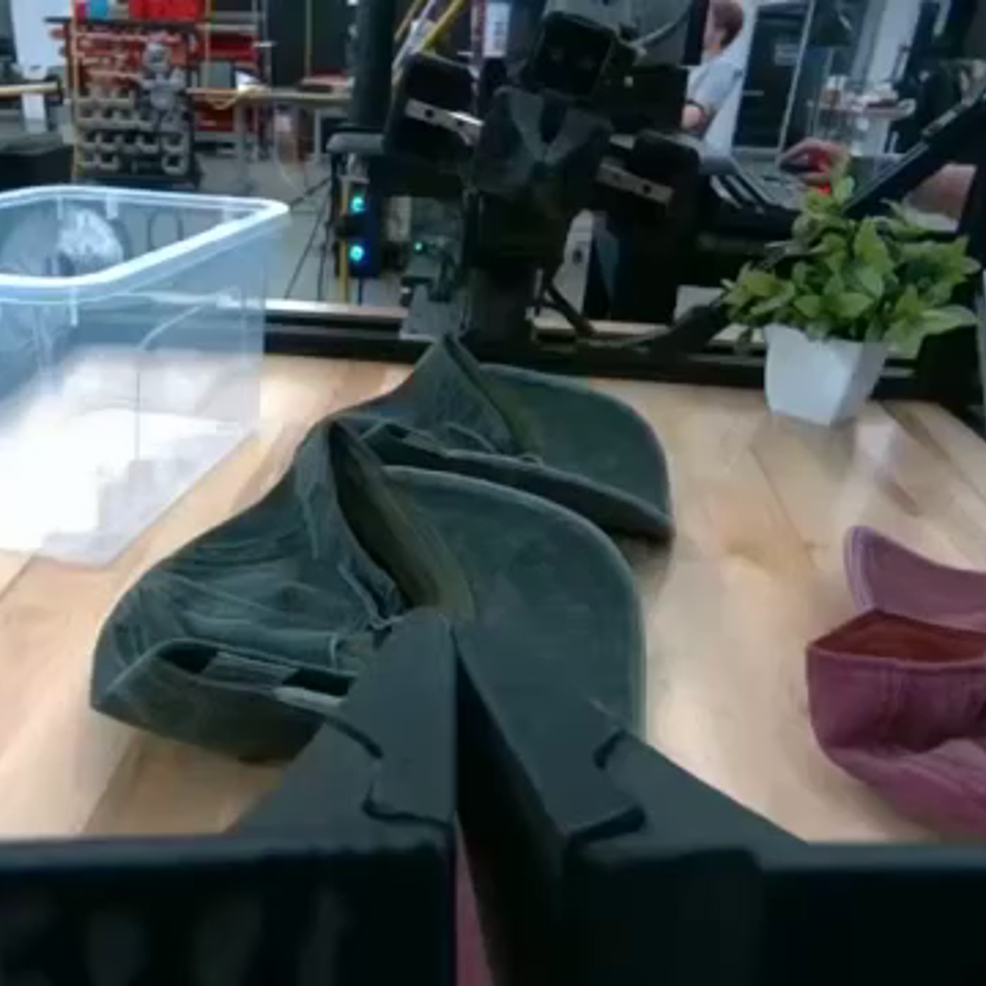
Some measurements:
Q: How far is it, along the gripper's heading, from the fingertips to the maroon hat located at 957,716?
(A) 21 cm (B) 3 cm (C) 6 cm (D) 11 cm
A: (A)
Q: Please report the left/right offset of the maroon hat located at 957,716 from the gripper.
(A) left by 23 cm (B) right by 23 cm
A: (B)
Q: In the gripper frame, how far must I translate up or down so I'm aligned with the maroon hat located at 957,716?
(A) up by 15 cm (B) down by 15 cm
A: (B)
